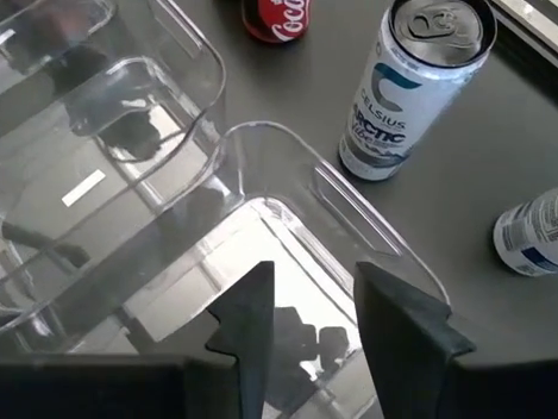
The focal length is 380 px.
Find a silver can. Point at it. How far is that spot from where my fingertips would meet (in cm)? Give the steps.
Where the fingertips would meet: at (316, 271), depth ≈ 10.9 cm
Silver can: at (436, 38), depth ≈ 18.7 cm
Forward = object depth - fingertip depth = 18.7 - 10.9 = 7.8 cm
Right of the fingertips ≈ 6.7 cm
Down from the fingertips ≈ -10.3 cm
Total distance = √(forward² + right² + down²) = √(7.8² + 6.7² + (-10.3)²) = 14.6 cm
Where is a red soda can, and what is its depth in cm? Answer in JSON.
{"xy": [274, 8], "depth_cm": 32.0}
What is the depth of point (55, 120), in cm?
33.9
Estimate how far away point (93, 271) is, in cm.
29.9
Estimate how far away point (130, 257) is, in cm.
30.3
